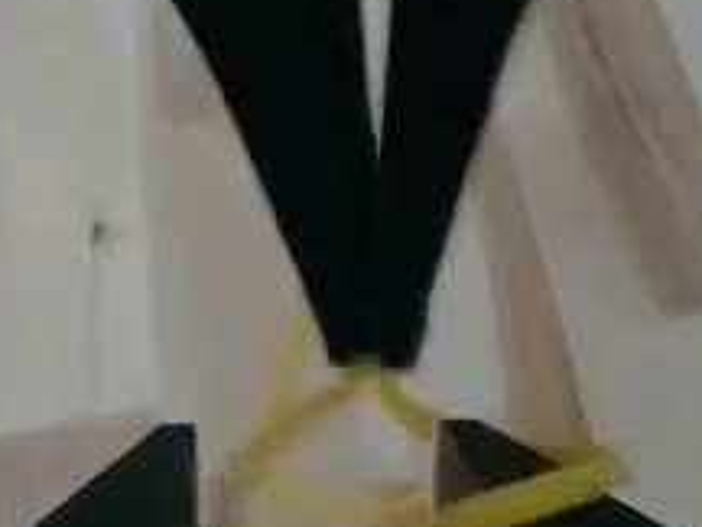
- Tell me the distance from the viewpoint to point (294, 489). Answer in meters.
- Approximately 0.217 meters.
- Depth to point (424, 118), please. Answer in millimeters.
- It's 111 millimeters away.
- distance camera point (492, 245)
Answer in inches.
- 9.5 inches.
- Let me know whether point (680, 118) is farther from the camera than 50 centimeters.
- Nope.
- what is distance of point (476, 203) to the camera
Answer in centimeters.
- I'd estimate 24.7 centimeters.
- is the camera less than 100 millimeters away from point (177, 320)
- Nope.
